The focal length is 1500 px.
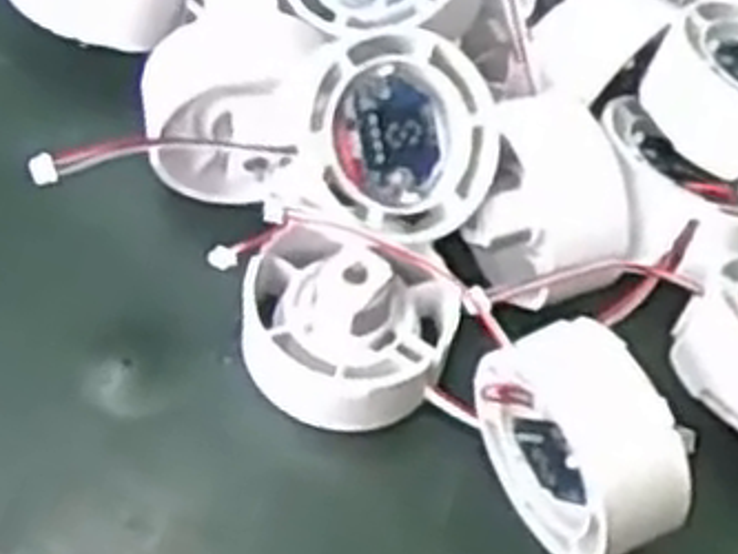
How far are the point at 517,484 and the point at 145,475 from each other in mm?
93

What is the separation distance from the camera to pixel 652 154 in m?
0.408

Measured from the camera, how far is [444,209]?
1.259 ft

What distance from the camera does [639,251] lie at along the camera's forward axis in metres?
0.394

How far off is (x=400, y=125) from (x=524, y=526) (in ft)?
0.341

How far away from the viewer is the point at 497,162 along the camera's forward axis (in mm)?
387

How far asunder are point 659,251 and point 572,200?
2.6 centimetres

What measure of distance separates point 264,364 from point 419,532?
2.28 inches

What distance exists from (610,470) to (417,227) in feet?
0.269

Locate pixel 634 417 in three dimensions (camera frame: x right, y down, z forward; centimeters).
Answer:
(5.9, 3.1, 34.5)

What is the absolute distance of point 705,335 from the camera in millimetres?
381

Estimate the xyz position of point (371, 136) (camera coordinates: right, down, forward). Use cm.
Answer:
(0.0, -3.5, 37.2)

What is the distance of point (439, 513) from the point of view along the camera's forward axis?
0.380 m

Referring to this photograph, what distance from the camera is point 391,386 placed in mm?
381

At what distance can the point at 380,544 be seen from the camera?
0.374 metres

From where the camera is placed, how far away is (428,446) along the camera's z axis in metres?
0.391

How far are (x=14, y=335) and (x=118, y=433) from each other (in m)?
0.039

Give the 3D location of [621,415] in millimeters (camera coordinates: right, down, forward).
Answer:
(57, 31, 346)
